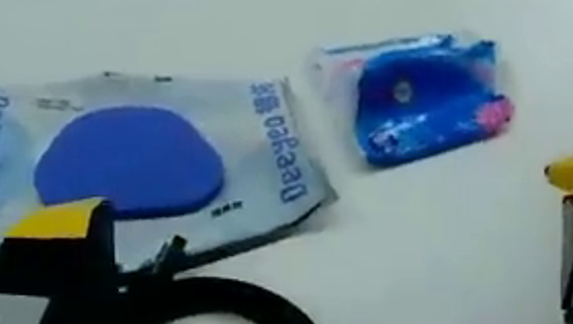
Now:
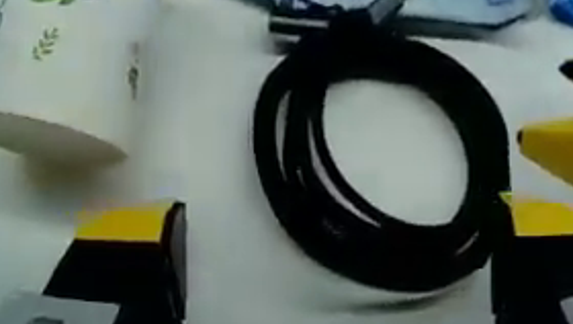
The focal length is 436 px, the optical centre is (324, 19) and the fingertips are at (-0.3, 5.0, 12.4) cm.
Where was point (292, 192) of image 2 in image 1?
out of view
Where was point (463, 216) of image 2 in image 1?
out of view
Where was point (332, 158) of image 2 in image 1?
out of view
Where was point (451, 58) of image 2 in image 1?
[245, 282]
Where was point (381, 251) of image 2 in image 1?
out of view
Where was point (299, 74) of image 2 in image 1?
out of view
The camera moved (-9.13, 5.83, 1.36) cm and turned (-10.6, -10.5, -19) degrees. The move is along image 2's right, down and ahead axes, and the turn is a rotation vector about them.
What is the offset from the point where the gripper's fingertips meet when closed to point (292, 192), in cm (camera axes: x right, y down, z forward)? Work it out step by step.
Match in image 1: out of view, so can't triangulate
Depth ≈ 13.5 cm
Right of the camera ≈ -1.0 cm
Down from the camera ≈ 5.7 cm
From the fingertips = (right, down, depth) - fingertips = (-1.0, 5.7, 13.5) - (-0.3, 5.0, 12.4) = (-0.7, 0.7, 1.1) cm
Between the fingers? maybe
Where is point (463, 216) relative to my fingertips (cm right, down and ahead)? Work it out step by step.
Match in image 1: out of view, so can't triangulate
Depth ≈ 14.7 cm
Right of the camera ≈ 5.3 cm
Down from the camera ≈ 7.5 cm
From the fingertips = (right, down, depth) - fingertips = (5.3, 7.5, 14.7) - (-0.3, 5.0, 12.4) = (5.6, 2.5, 2.3) cm
Between the fingers? no
